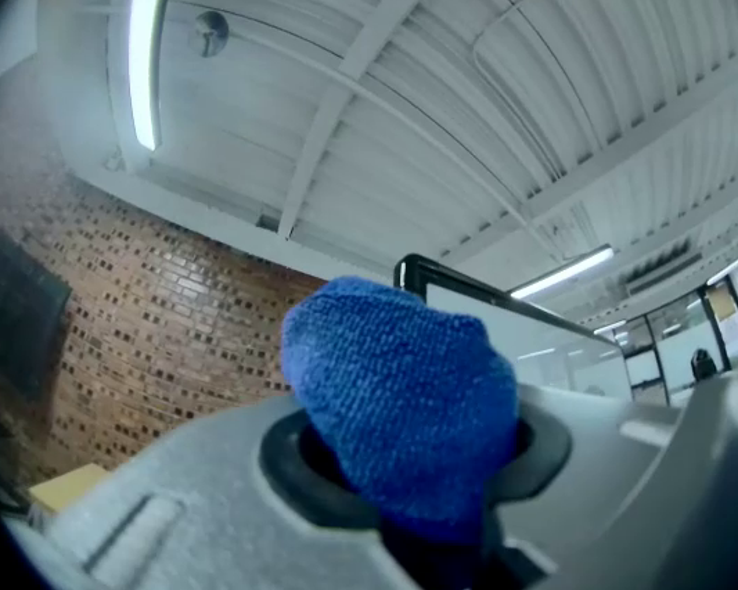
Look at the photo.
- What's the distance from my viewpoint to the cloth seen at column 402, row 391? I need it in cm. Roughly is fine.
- It's about 6 cm away.
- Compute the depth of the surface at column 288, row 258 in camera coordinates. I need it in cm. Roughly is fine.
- Close to 169 cm.
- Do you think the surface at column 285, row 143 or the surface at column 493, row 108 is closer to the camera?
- The surface at column 493, row 108 is the nearer one.
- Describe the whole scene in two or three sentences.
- A wide-angle view looks up from a grey gripper holding a bunched blue cloth in an indoor room. Behind it are a patterned brown wall, a dark-framed panel and some glass partitions. The ceiling is white and ridged, with beams and long bright lights.
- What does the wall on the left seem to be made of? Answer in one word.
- Brick
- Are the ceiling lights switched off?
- No, the ceiling lights are on.
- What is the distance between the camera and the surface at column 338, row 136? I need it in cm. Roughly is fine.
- Its depth is about 109 cm.
